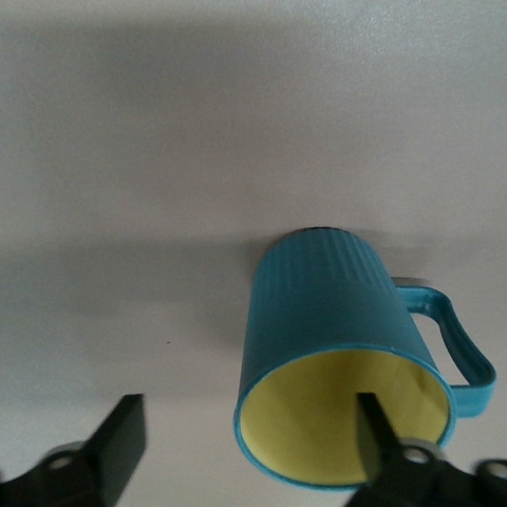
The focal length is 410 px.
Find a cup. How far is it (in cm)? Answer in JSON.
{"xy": [334, 335], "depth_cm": 13.2}
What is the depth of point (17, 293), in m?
0.23
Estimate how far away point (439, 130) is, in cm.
18.8
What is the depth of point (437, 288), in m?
0.23
